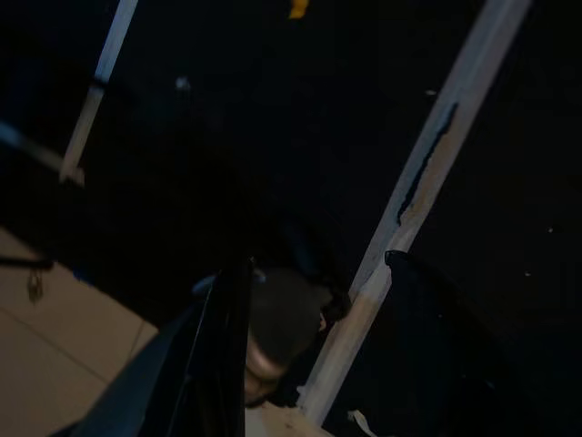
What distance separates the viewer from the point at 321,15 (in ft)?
2.09

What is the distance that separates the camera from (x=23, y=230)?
0.86 metres

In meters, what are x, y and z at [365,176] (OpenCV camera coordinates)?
(0.127, -0.065, 0.633)

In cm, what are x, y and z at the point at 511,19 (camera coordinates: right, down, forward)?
(33.8, -29.8, 56.4)

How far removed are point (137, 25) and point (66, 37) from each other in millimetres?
198

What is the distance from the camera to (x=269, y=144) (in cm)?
67.5

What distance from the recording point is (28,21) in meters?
0.86

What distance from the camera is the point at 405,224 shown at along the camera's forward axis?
61.9cm

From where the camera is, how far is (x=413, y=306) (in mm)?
85

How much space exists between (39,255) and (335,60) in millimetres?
781

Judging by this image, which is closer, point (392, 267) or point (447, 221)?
point (392, 267)

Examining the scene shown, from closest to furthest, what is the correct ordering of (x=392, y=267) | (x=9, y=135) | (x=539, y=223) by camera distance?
(x=392, y=267), (x=539, y=223), (x=9, y=135)

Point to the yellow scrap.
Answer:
(297, 6)

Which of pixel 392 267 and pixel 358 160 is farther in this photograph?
pixel 358 160

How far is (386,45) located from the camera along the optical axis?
61.1 centimetres

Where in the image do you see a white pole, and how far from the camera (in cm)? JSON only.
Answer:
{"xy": [427, 173], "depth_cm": 60.4}

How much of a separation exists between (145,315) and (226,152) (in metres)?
0.40

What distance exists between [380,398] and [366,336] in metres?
0.11

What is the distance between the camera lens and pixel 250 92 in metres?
0.68
